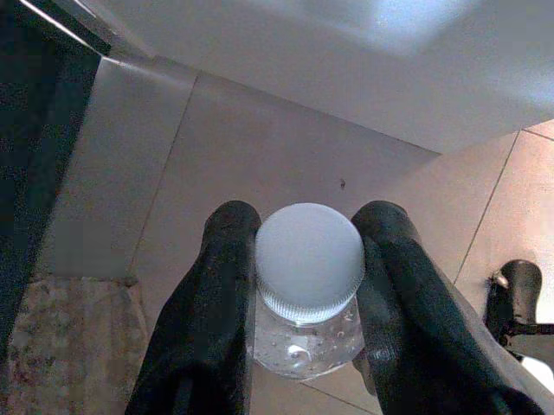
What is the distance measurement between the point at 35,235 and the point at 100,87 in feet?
1.051

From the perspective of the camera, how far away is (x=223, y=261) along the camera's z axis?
0.245 ft

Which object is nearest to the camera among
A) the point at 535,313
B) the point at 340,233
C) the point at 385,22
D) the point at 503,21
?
the point at 340,233

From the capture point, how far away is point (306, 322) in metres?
0.086

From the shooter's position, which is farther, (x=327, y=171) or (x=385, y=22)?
(x=327, y=171)

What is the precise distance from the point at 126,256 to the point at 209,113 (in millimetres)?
325

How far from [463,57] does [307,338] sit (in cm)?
27.5

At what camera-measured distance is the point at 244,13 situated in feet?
1.148

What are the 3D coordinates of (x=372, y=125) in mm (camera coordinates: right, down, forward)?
(161, -141, 612)

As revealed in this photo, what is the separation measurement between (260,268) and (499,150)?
0.688 meters

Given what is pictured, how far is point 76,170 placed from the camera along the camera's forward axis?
70.1cm

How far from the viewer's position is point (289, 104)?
2.163 ft

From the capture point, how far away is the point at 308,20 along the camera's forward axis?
31.3cm

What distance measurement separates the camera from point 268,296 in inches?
3.36

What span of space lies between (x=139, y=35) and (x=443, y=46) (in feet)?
1.580

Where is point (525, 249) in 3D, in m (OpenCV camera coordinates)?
(0.437, 0.076, 0.625)

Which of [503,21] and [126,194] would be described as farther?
[126,194]

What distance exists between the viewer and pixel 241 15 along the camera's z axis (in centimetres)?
35.8

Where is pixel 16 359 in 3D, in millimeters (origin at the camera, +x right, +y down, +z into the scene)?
(-530, 307, 708)

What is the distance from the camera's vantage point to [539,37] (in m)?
0.225

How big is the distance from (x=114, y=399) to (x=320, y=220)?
780 millimetres

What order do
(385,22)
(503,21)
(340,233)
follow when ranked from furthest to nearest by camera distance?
(385,22)
(503,21)
(340,233)
